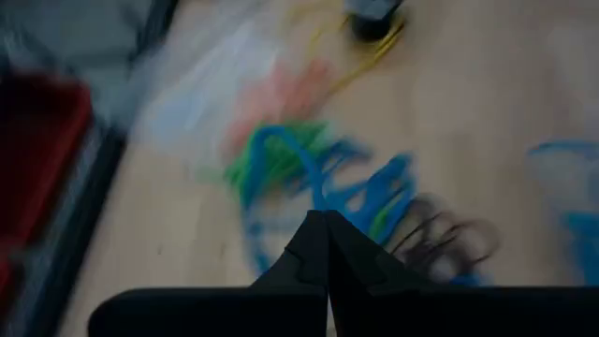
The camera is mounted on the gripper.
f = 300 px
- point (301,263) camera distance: 7 centimeters
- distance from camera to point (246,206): 29 centimeters
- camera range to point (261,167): 27 centimeters
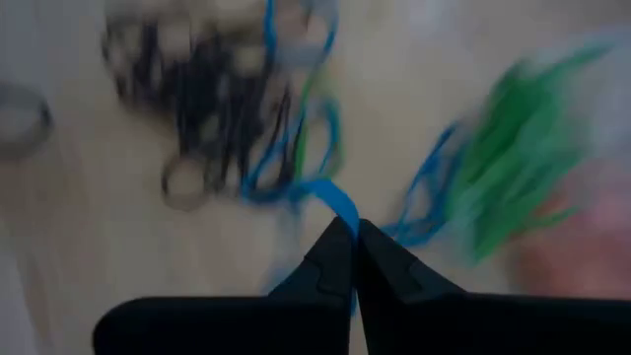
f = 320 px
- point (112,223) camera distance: 17 centimeters
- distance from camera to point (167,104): 19 centimeters
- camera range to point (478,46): 23 centimeters
